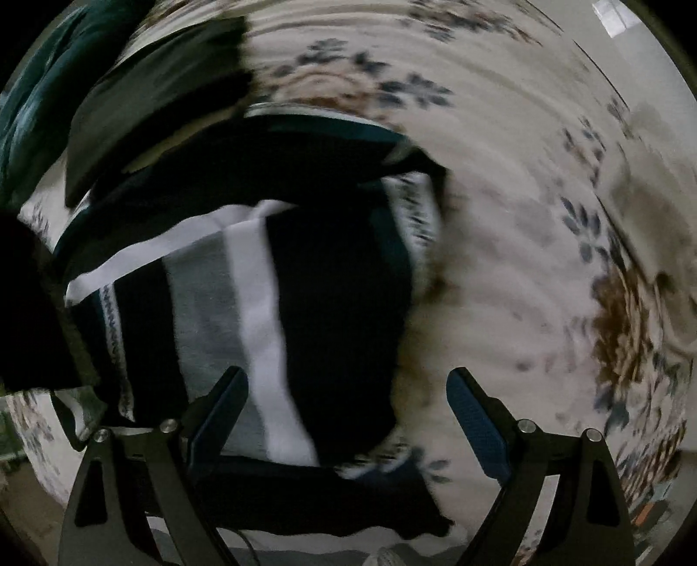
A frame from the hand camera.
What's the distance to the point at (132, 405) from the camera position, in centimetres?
roughly 15.1 cm
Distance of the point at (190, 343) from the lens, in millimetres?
roughly 150 mm
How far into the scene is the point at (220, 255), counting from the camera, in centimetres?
roughly 14.8 cm
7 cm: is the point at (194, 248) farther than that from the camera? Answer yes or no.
yes
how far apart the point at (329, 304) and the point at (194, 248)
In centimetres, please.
roughly 9.5 cm
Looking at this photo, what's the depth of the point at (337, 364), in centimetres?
roughly 13.6 cm
